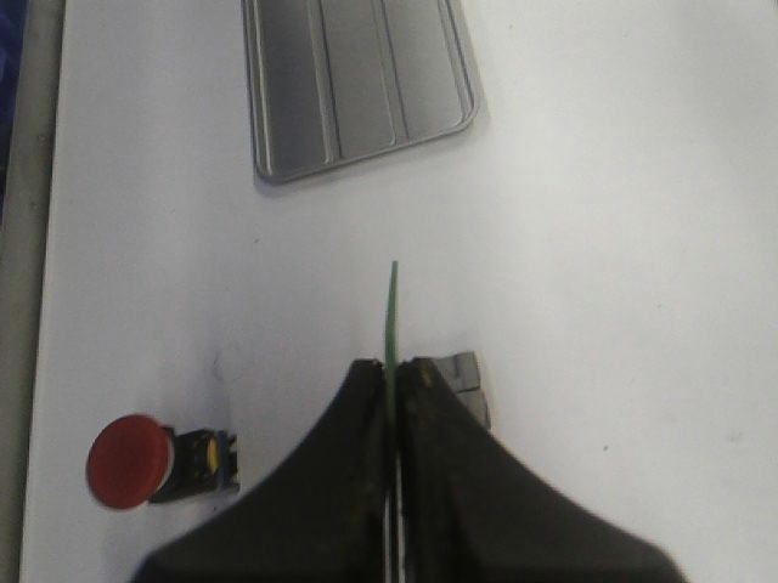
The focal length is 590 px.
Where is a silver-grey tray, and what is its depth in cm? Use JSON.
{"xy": [355, 79], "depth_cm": 39.8}
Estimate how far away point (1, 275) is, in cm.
36.7
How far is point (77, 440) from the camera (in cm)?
35.1
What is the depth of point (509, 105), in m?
0.367
